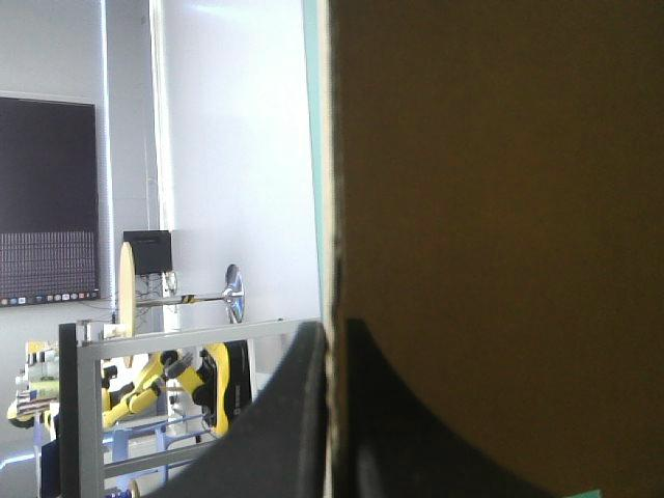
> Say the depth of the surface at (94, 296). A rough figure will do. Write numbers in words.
three hundred sixty-nine centimetres
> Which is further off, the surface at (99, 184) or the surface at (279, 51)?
the surface at (99, 184)
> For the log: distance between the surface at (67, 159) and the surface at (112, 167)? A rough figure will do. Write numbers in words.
twenty-nine centimetres
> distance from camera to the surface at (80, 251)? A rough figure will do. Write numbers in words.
three hundred sixty-six centimetres
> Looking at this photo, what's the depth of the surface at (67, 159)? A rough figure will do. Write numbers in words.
three hundred sixty-seven centimetres
